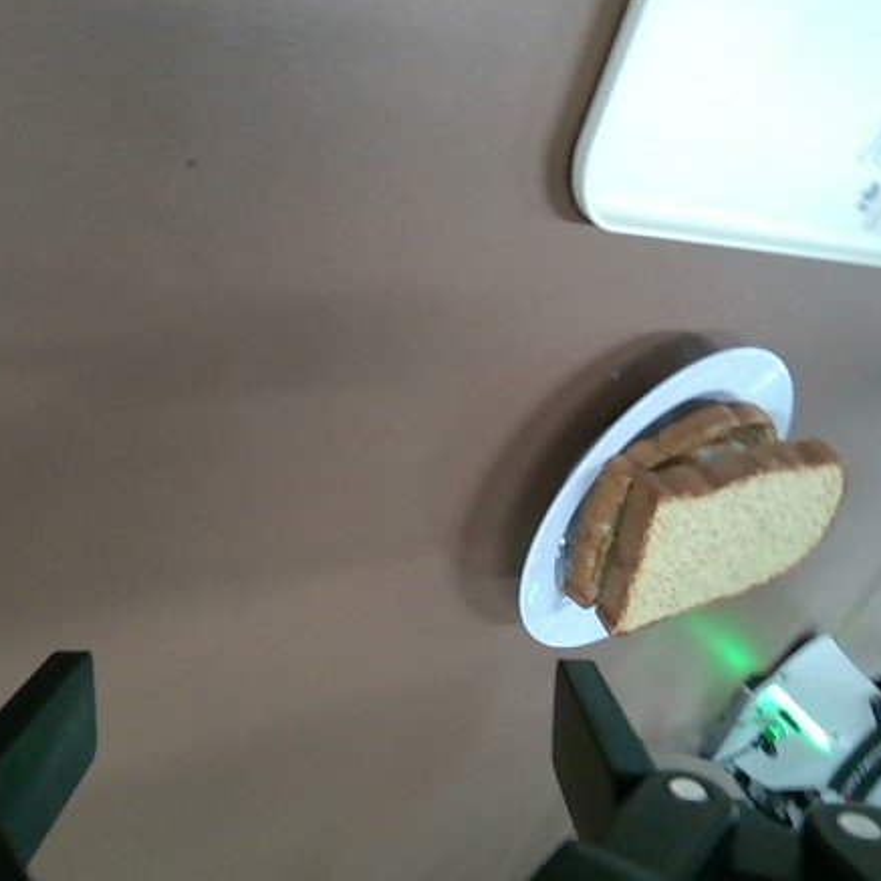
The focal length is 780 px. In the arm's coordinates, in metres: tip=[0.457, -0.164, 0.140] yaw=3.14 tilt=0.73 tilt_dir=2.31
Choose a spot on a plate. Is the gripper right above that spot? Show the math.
Plate: pixel (752, 375)
Spot straight below the gripper: (117, 378)
Offset right in the picture ≈ 0.336 m
Offset up in the picture ≈ -0.098 m
Picture right, in the arm's axes = (cos(yaw), sin(yaw)) = (cos(3.14), sin(3.14)) = (-1.000, 0.002)
Picture up, in the arm's axes = (-sin(yaw), cos(yaw)) = (-0.002, -1.000)
Move = offset right * picture right + offset up * picture up = 0.336 * (-1.000, 0.002) + (-0.098) * (-0.002, -1.000) = (-0.336, 0.099) m
Target = tip + move = (0.457, -0.164) + (-0.336, 0.099) = (0.121, -0.065) m
Length of the move = sqrt((-0.336)^2 + 0.099^2) = 0.350 m
Lined up (within 0.02 m)? 0.350 >= 0.02, so no
